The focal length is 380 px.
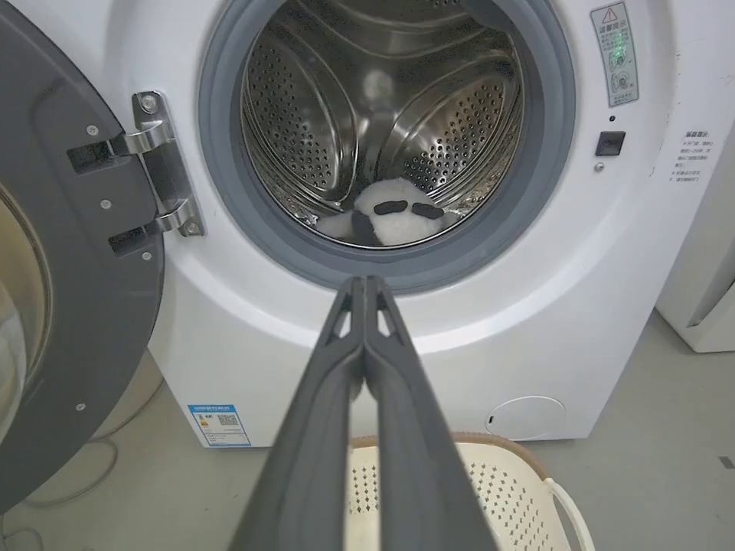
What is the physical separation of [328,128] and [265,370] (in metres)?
0.465

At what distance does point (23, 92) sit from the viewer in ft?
0.776

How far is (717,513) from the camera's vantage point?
49.9cm

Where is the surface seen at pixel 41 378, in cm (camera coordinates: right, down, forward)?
(-27.2, 8.6, 30.7)

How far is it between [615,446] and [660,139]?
0.503 metres

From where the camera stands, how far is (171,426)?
678mm

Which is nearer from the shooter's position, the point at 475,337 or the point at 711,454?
the point at 475,337

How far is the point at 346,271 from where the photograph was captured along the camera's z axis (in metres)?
0.431

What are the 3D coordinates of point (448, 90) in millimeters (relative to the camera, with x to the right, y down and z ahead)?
(150, -347, 690)

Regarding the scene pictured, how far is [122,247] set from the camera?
326 mm

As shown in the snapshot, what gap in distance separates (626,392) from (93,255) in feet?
2.685

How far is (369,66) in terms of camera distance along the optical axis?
0.652 meters

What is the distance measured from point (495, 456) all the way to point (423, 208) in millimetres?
357

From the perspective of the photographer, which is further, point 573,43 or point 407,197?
point 407,197

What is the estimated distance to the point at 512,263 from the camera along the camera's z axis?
414mm

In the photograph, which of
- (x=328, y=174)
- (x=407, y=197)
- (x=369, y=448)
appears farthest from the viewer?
(x=328, y=174)

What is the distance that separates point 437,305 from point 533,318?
0.361ft

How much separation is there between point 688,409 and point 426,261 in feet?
1.929

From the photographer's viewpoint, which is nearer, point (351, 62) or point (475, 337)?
point (475, 337)

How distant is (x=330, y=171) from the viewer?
757mm

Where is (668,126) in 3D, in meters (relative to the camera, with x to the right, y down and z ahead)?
(0.257, -0.127, 0.306)

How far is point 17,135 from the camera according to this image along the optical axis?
9.55 inches

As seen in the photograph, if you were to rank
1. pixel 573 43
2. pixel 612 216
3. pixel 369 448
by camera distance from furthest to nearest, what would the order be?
1. pixel 369 448
2. pixel 612 216
3. pixel 573 43
